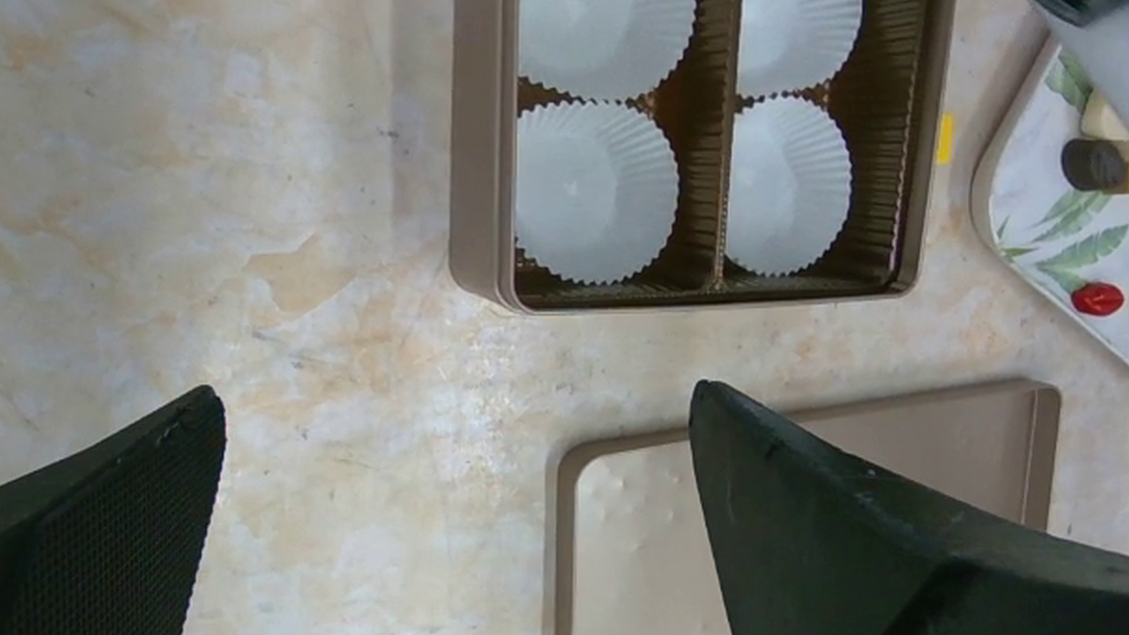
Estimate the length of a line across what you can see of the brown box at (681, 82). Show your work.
True span ≈ 21.0 cm
Edges: (455, 78), (940, 87)
Span in the image = √((940 - 455)² + (87 - 78)²) = 485 px
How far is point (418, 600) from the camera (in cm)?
36.5
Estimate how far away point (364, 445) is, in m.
0.34
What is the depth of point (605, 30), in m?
0.33
